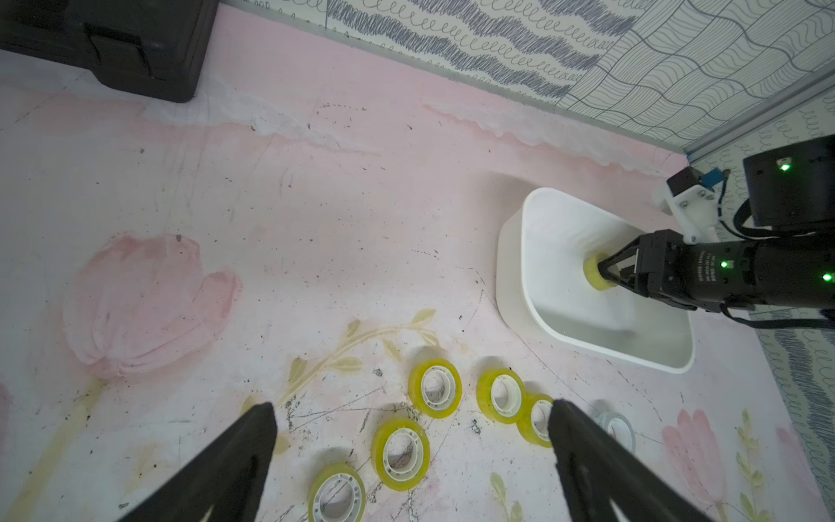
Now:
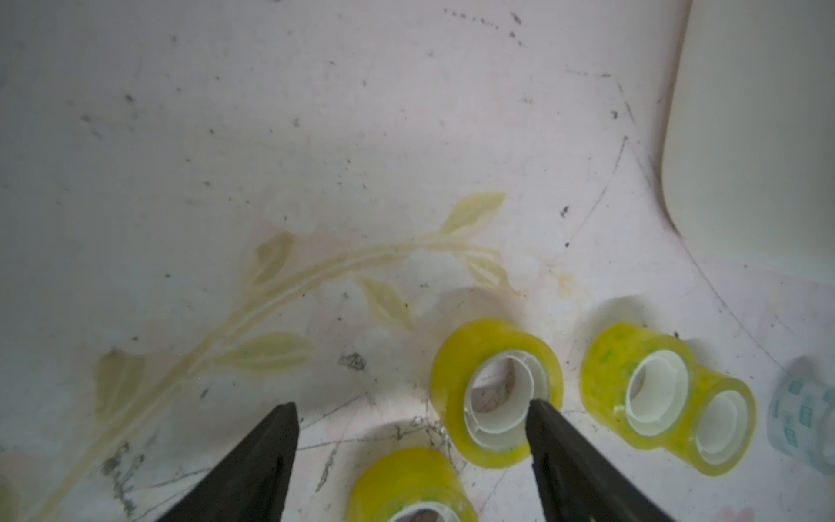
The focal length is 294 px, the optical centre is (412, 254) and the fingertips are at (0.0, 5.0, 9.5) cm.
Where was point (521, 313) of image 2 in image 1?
[446, 359]
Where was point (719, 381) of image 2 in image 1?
[537, 395]
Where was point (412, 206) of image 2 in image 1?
[401, 312]
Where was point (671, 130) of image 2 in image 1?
[497, 288]
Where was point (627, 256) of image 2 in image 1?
[490, 338]
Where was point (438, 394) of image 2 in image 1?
[412, 391]
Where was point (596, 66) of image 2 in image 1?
[467, 265]
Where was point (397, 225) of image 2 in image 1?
[395, 319]
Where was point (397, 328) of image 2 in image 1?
[395, 360]
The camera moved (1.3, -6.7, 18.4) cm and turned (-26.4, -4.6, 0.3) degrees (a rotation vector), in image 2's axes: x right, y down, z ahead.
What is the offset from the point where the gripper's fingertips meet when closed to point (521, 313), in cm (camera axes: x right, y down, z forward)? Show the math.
Match in image 1: (446, 359)
Lens distortion: small, but non-square pixels can throw off triangulation
Estimated depth ≈ 12.5 cm
Right of the camera = (x - centre x) * depth / focal length = (521 - 412) * 12.5 / 294 = 4.6 cm
Down from the camera = (y - centre y) * depth / focal length = (313 - 254) * 12.5 / 294 = 2.5 cm
Offset = (right, down, depth) - fingertips = (4.6, 2.5, 12.5) - (0.0, 5.0, 9.5) = (4.6, -2.5, 3.0) cm
Is that point where the fingertips would close? no
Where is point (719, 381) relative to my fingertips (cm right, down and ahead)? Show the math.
Match in image 1: (537, 395)
Lens distortion: small
With the camera's turn undone = (537, 395) rotated by (26.4, 4.6, -0.3) degrees = (552, 251)
Parallax in x = 552 - 719 = -167 px
Pixels from centre = 552 - 412 = 140 px
Depth = (focal length * move right - pixels from centre * move ahead) / parallax = (294 * 1.3 - 140 * 18.4) / (-167) = (382.2 - 2576) / (-167) = -2193.8 / (-167) = 13.1 cm
Right of the camera ≈ 13.7 cm
Down from the camera ≈ 5.4 cm
Offset = (right, down, depth) - fingertips = (13.7, 5.4, 13.1) - (0.0, 5.0, 9.5) = (13.7, 0.4, 3.6) cm
Is that point where the fingertips would close? no
